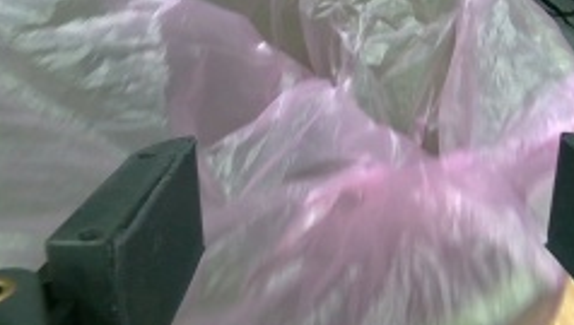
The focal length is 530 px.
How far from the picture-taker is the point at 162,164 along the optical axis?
0.297 ft

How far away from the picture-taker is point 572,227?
0.299ft

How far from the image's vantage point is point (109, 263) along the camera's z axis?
0.224 ft

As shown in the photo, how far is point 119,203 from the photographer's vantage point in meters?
0.078
